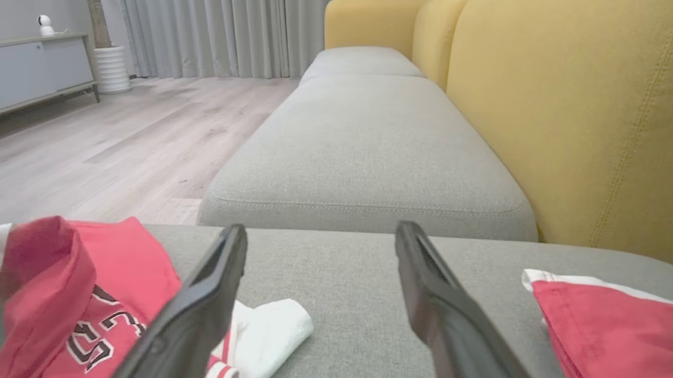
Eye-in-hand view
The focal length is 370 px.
Which is nearest the camera out of the wood floor at (59,153) and the point at (220,116)?

the wood floor at (59,153)

Roughly how far is the wood floor at (59,153) from the point at (20,270) in the actual scene?

around 1.91 m

Give me the range from the camera to the point at (41,170).

around 1.58 m

